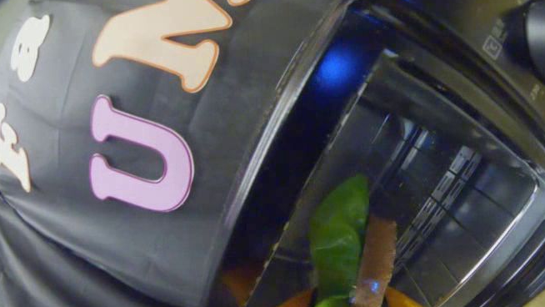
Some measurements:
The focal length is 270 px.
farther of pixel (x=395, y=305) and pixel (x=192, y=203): Pixel (x=192, y=203)
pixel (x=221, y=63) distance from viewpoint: 0.522 m
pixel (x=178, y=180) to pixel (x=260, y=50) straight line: 0.373 m
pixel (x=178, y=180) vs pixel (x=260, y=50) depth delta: 0.113 m
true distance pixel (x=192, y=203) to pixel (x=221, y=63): 0.372 m
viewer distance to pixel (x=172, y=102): 0.554 m
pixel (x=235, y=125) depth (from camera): 0.572 m
